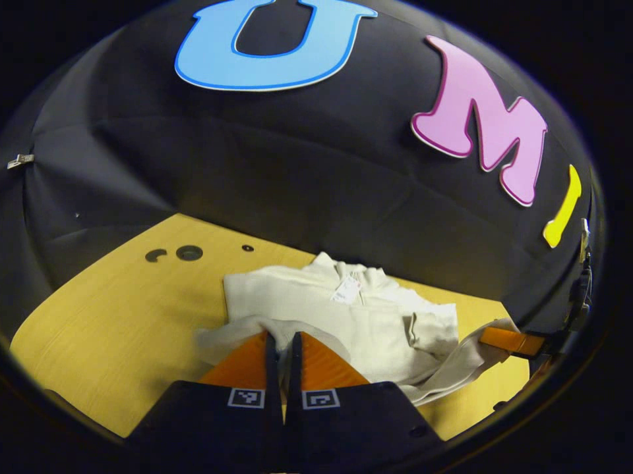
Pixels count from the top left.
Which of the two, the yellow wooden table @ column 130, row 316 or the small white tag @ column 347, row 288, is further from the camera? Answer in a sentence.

Of the two, the yellow wooden table @ column 130, row 316 and the small white tag @ column 347, row 288, the farther is the small white tag.

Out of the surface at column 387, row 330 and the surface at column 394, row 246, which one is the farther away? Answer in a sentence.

Of the surface at column 387, row 330 and the surface at column 394, row 246, the one sitting further away is the surface at column 394, row 246.

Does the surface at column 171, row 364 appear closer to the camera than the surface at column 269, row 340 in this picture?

No

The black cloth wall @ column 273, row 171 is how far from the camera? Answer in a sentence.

Relative to the camera, the black cloth wall @ column 273, row 171 sits at a depth of 32.5cm.

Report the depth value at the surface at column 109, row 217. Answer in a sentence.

The surface at column 109, row 217 is at a depth of 35.2cm.

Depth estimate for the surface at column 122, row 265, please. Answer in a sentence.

The surface at column 122, row 265 is at a depth of 25.6cm.

